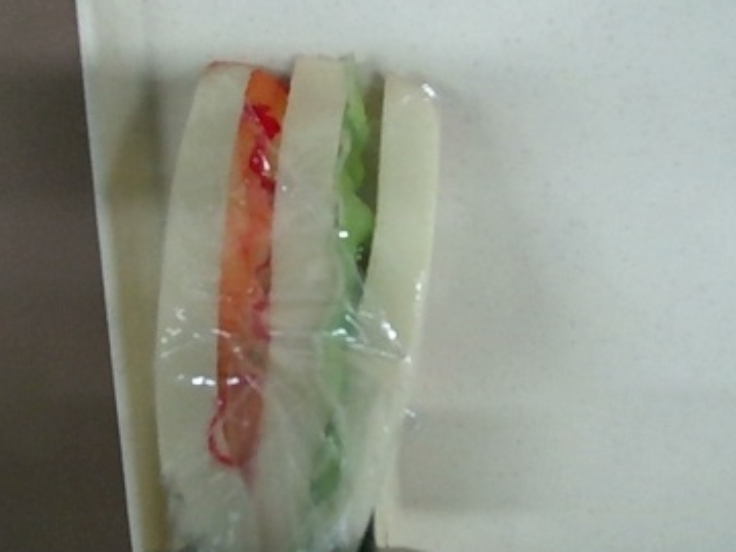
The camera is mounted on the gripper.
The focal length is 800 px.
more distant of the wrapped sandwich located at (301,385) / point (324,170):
point (324,170)
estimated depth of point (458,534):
21cm
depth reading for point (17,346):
20cm
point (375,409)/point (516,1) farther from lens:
point (516,1)
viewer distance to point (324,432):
13cm
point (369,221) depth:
16cm
